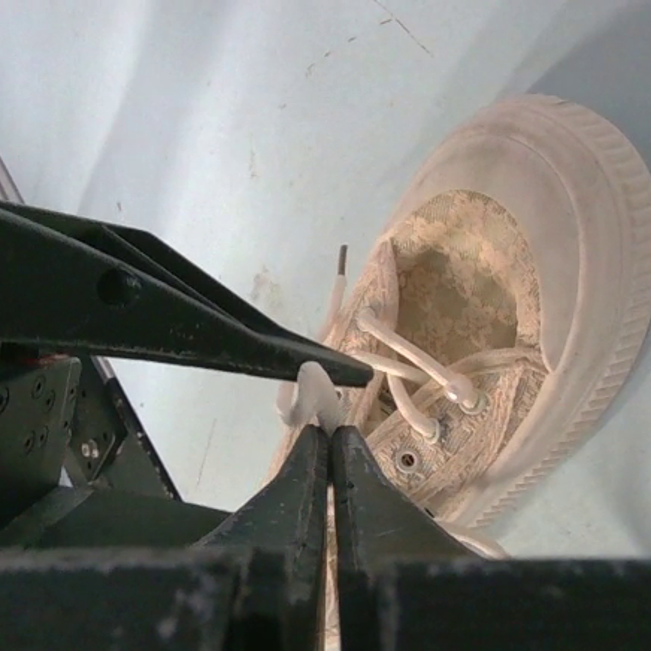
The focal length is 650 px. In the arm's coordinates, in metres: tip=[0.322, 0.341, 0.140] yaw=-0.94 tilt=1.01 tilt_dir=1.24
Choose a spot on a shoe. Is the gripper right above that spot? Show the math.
Shoe: pixel (493, 314)
Spot straight below the gripper: (503, 391)
Gap right in the image ~ -0.012 m
Gap up in the image ~ 0.024 m
Image right, in the arm's axes = (cos(yaw), sin(yaw)) = (cos(-0.94), sin(-0.94)) = (0.590, -0.808)
Image up, in the arm's axes = (-sin(yaw), cos(yaw)) = (0.808, 0.590)
Move = gap right * image right + gap up * image up = -0.012 * (0.590, -0.808) + 0.024 * (0.808, 0.590) = (0.012, 0.024) m
Goal = tip + move = (0.322, 0.341) + (0.012, 0.024) = (0.334, 0.365) m
Distance to move = sqrt(0.012**2 + 0.024**2) = 0.027 m
Lined up (within 0.02 m)? 0.027 >= 0.02, so no
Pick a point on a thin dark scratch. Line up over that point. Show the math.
Thin dark scratch: pixel (418, 41)
Spot straight below the gripper: (503, 391)
Gap right in the image ~ -0.065 m
Gap up in the image ~ 0.137 m
Image right, in the arm's axes = (cos(yaw), sin(yaw)) = (cos(-0.94), sin(-0.94)) = (0.590, -0.808)
Image up, in the arm's axes = (-sin(yaw), cos(yaw)) = (0.808, 0.590)
Move = gap right * image right + gap up * image up = -0.065 * (0.590, -0.808) + 0.137 * (0.808, 0.590) = (0.072, 0.133) m
Goal = tip + move = (0.322, 0.341) + (0.072, 0.133) = (0.394, 0.474) m
Distance to move = sqrt(0.072**2 + 0.133**2) = 0.151 m
Lined up to begin with (within 0.02 m)? 0.151 >= 0.02, so no
